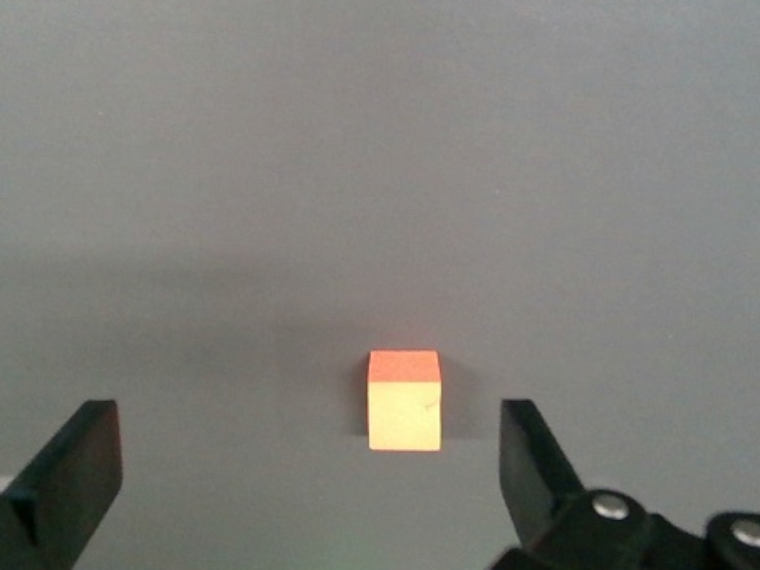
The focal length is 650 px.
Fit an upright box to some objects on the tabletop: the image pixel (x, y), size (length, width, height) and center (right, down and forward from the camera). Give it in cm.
orange cube: [403, 386], [6.9, 5.8, 5.5], [2.1, 9.6, 59.3] cm

